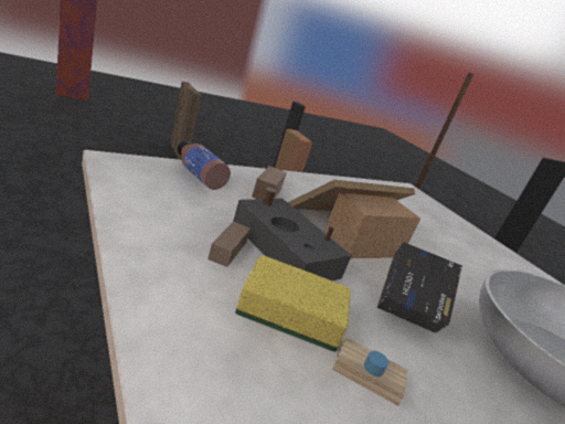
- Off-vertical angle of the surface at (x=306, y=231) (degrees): 90
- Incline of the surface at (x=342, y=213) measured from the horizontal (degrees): 90
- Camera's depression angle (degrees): 24
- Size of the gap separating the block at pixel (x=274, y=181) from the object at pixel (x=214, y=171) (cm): 4.5
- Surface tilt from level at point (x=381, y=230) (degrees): 90
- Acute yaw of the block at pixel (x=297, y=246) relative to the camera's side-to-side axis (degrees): 53
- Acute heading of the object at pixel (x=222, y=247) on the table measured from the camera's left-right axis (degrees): 75
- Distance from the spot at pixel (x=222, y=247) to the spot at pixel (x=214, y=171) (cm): 21.4
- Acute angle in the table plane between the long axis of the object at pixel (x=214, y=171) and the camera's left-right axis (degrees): 50
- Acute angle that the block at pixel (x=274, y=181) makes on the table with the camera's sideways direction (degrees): 77
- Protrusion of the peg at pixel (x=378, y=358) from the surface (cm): 1.3
